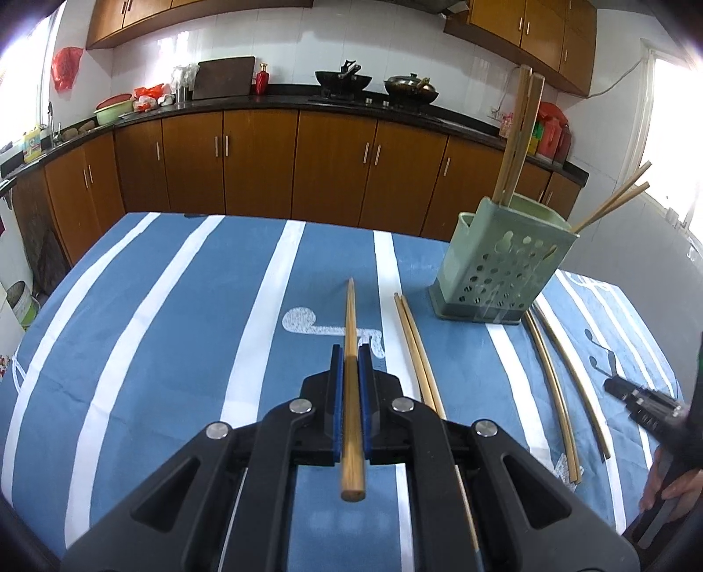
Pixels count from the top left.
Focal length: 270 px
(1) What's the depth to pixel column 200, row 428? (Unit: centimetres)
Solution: 15.8cm
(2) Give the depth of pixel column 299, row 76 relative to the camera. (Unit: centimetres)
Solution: 133.4cm
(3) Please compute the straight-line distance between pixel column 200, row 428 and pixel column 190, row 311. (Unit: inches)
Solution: 4.9in
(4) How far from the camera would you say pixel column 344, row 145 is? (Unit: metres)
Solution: 1.194m
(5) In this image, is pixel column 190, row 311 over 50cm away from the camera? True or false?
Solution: false
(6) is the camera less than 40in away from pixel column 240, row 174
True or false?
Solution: false
